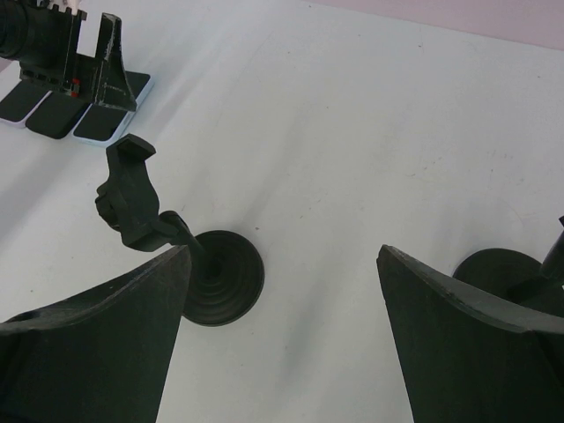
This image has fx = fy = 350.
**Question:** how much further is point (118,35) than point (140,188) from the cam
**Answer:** 165 millimetres more distance.

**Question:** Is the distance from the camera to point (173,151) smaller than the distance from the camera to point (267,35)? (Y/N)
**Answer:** Y.

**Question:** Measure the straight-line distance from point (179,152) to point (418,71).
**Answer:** That's roughly 385 millimetres.

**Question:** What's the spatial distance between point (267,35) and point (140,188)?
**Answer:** ~480 millimetres

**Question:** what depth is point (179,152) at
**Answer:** 499 millimetres, roughly.

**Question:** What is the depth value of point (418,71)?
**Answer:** It's about 531 millimetres away.

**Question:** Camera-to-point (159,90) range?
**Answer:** Roughly 563 millimetres.

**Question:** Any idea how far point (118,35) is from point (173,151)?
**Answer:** Around 159 millimetres, point to point.

